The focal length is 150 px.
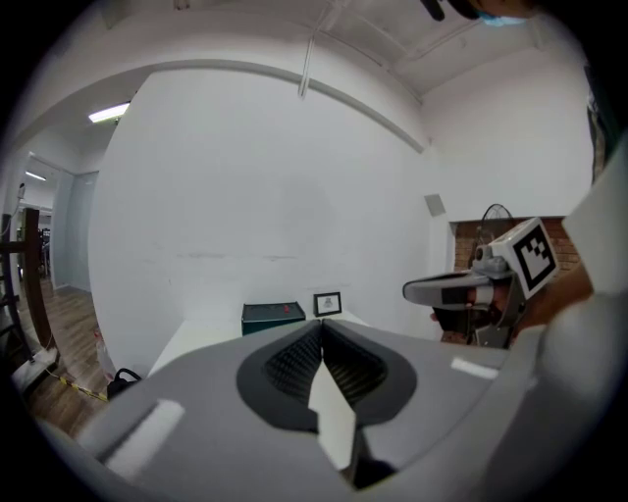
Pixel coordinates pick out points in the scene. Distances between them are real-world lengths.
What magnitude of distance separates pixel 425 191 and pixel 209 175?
164.6 centimetres

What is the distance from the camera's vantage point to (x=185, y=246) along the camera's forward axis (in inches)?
18.59

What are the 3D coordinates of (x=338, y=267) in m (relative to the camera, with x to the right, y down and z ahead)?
(0.117, 0.091, 0.763)

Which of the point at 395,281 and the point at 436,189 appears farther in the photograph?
the point at 436,189

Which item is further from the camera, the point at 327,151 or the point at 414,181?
the point at 414,181

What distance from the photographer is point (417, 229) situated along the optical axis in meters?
1.093

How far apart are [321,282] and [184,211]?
683 mm

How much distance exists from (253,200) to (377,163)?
0.833 metres

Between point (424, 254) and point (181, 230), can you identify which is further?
point (424, 254)

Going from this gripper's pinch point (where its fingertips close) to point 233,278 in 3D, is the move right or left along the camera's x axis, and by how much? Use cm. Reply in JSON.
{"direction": "left", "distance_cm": 34.6}

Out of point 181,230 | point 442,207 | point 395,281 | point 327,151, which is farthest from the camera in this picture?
point 442,207

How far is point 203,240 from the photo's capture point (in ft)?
1.649

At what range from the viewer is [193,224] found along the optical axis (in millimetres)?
483

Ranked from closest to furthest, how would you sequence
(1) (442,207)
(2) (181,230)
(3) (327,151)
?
(2) (181,230) → (3) (327,151) → (1) (442,207)

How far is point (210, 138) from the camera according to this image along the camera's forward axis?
0.475m

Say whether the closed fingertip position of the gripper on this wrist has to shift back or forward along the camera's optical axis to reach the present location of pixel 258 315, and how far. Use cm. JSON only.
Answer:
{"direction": "forward", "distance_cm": 40.9}

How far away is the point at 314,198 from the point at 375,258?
0.514 m

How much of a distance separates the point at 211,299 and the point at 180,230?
0.997 ft

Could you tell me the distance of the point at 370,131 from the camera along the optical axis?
0.858 meters

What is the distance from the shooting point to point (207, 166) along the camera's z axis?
48.7 cm

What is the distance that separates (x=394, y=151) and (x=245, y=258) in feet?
4.254

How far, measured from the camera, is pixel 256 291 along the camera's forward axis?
0.596 m

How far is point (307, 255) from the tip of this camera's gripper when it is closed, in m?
0.583

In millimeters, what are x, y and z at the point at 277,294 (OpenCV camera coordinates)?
(-171, 201, 634)

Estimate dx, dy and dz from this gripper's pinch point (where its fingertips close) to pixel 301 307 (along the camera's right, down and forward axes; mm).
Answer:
(-75, 226, 574)

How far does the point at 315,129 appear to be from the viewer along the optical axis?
68.3cm

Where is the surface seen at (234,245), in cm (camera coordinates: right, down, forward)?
(-33.0, -1.7, 55.5)
